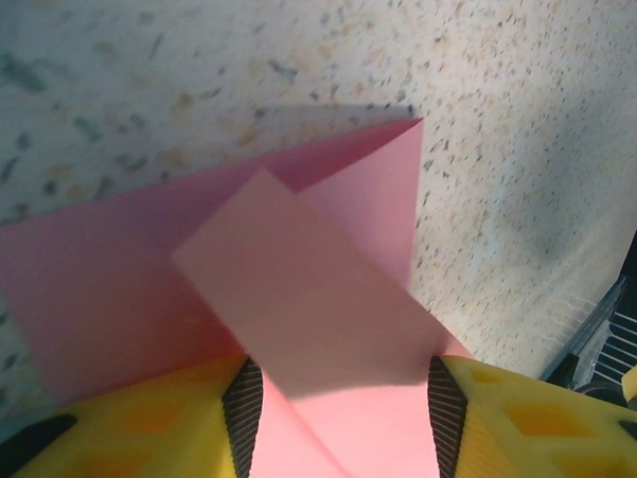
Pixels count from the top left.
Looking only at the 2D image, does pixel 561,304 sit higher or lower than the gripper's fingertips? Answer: higher
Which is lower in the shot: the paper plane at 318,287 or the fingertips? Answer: the fingertips
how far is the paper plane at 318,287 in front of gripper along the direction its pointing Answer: ~10mm
